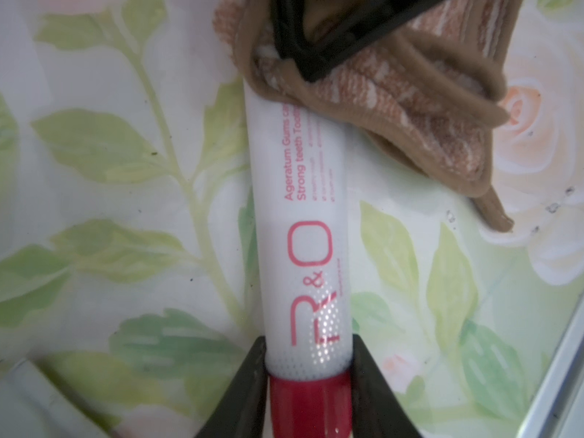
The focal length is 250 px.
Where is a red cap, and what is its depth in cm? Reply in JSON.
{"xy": [311, 406], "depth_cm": 7.7}
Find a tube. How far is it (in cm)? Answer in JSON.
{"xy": [297, 142], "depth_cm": 8.7}
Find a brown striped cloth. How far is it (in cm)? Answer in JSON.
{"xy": [418, 88], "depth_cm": 8.7}
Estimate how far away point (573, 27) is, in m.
0.141
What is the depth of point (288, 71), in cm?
8.5
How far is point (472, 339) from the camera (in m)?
0.113
